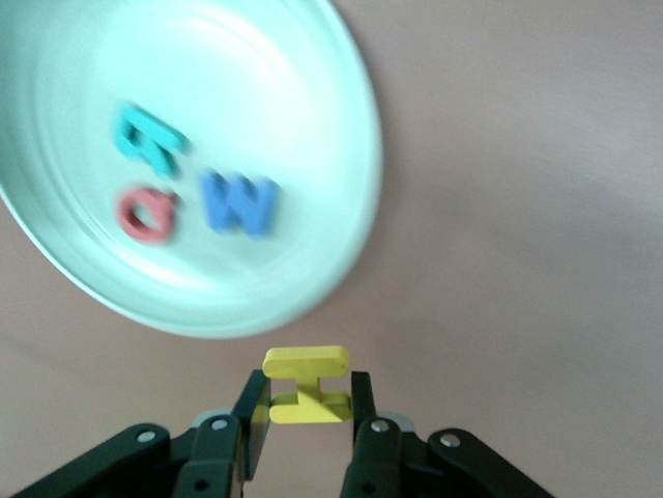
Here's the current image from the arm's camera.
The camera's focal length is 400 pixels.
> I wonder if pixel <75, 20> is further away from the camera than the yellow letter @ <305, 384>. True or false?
True
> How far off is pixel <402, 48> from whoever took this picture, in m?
0.179m
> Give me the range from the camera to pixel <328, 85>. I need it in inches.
7.2in
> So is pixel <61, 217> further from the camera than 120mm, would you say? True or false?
True
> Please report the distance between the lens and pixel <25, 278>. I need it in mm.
265mm
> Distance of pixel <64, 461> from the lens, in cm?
34.4cm
